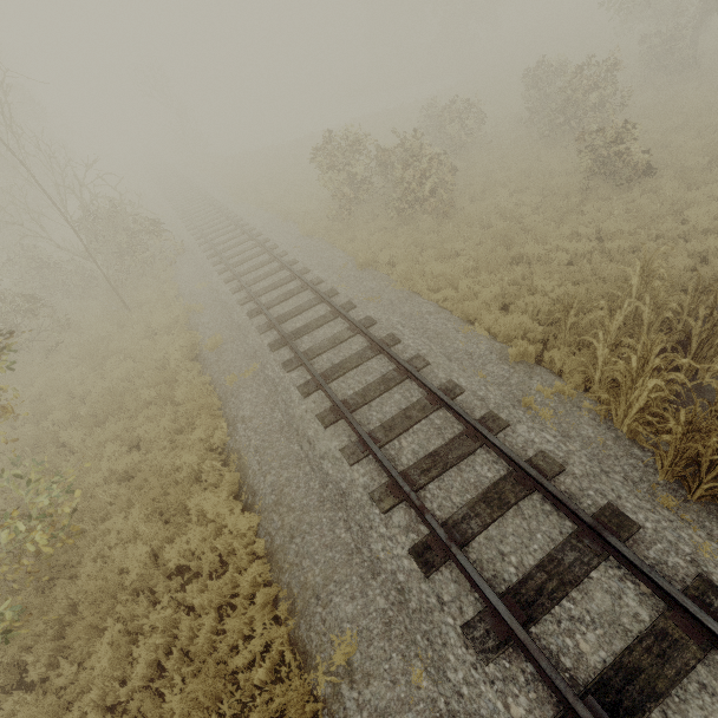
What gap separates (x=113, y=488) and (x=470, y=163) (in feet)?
60.3

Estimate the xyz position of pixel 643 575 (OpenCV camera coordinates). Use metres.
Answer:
(3.18, 2.42, 4.25)

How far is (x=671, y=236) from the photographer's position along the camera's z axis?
969 centimetres

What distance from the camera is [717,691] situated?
3.55 m

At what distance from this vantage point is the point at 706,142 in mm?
12086

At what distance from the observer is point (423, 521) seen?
531 cm

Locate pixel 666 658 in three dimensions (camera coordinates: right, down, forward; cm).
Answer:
(303, 295, 375)

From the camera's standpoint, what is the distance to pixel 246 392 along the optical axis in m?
8.74

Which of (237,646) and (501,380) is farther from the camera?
(501,380)

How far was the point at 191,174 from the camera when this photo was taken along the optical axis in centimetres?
3269

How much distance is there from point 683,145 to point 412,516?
48.4 feet

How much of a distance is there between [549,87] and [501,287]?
583 inches

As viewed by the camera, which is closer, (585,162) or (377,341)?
(377,341)

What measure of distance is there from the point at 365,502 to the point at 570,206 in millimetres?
10970

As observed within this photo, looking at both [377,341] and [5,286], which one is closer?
[377,341]

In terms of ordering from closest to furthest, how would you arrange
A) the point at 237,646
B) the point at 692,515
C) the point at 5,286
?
the point at 692,515 → the point at 237,646 → the point at 5,286

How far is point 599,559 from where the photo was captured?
4494 millimetres

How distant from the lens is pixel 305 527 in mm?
5932

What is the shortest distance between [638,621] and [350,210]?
49.9 feet

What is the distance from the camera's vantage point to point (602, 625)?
4.09 meters

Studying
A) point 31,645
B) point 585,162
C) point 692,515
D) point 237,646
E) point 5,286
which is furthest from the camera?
point 5,286

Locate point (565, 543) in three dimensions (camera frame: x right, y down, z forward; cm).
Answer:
(255, 228, 470)
